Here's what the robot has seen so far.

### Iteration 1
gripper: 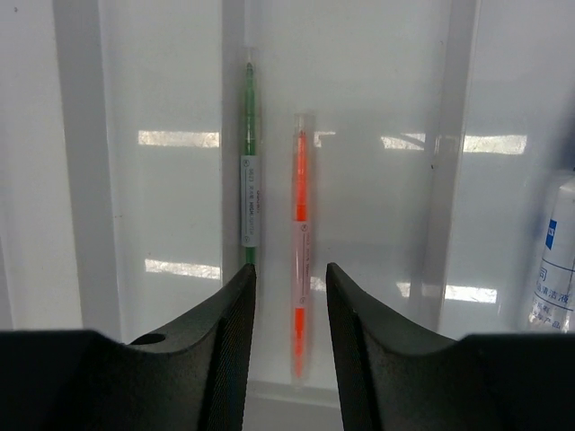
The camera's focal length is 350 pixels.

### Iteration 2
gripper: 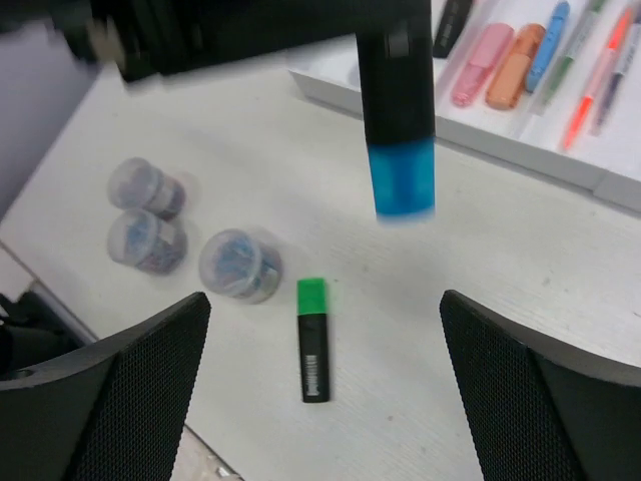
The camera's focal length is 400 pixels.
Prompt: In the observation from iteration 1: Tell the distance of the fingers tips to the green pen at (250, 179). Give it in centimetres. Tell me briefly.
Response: roughly 5.7 centimetres

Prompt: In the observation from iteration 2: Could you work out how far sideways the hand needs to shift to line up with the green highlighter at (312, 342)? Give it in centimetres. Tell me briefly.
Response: About 1.2 centimetres left, I think.

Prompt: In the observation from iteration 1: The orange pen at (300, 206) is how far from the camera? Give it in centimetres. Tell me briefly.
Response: It's 18.6 centimetres away.

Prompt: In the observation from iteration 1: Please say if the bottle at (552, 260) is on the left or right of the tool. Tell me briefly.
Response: Should be right.

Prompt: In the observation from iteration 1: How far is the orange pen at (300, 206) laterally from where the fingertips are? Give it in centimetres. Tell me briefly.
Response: 0.4 centimetres right, roughly.

